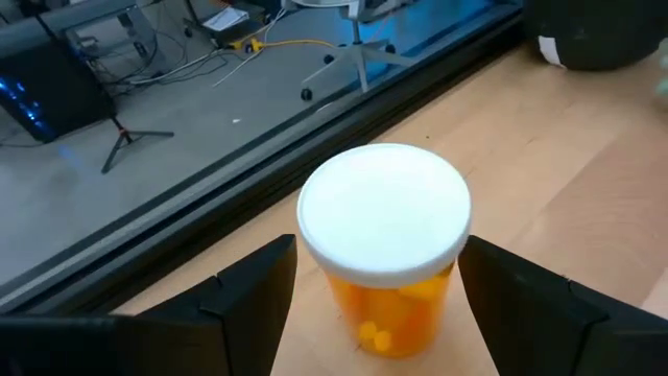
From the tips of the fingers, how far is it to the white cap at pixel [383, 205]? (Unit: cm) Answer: 2.9 cm.
